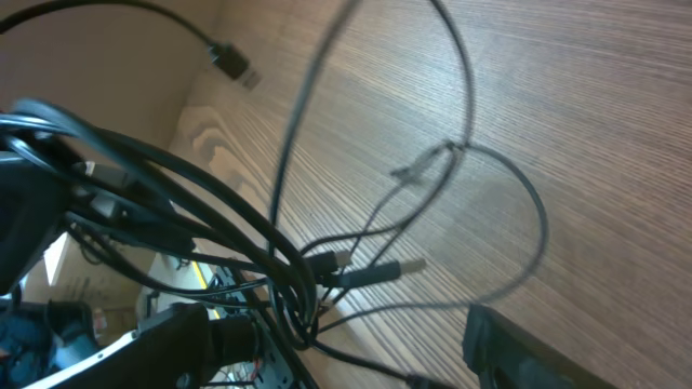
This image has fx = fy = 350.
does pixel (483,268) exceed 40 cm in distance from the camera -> No
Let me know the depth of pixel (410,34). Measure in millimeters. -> 420 mm
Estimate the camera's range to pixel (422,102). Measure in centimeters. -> 39.7 cm
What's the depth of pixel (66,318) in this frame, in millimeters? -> 2019 mm
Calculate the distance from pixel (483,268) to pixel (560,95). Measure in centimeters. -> 16.9 cm
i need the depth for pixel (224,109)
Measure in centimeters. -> 68.6 cm
